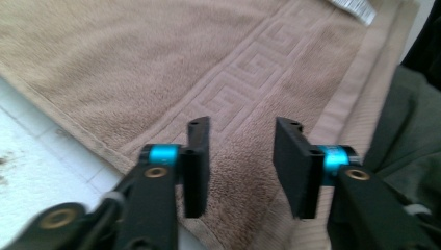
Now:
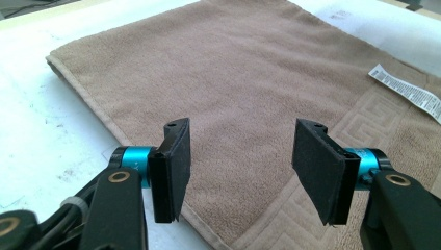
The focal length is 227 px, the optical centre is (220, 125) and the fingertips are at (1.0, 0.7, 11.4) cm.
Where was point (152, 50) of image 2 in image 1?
out of view
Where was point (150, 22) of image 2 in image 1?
out of view
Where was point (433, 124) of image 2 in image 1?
[355, 21]
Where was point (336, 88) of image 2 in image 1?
out of view
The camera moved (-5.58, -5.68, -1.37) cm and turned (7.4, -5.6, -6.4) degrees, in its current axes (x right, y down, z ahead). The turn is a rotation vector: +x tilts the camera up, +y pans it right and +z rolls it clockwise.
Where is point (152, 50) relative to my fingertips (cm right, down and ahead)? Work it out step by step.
Match in image 1: out of view, so can't triangulate
Estimated depth ≈ 26.8 cm
Right of the camera = (x − centre x) × depth / focal length = (152 − 220) × 26.8 / 227 = -8.0 cm
Down from the camera = (y − centre y) × depth / focal length = (50 − 125) × 26.8 / 227 = -8.9 cm
From the fingertips = (right, down, depth) − fingertips = (-8.0, -8.9, 26.8) − (1.0, 0.7, 11.4) = (-9.0, -9.6, 15.4) cm
If I closed now, would that point be between the fingertips? no
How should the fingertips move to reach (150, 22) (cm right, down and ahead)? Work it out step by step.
Match in image 1: out of view, so can't triangulate
Estimated depth ≈ 29.5 cm
Right of the camera ≈ -9.2 cm
Down from the camera ≈ -13.5 cm
From the fingertips = (right, down, depth) − fingertips = (-9.2, -13.5, 29.5) − (1.0, 0.7, 11.4) = (-10.2, -14.2, 18.1) cm
If I closed now, would that point be between the fingertips? no
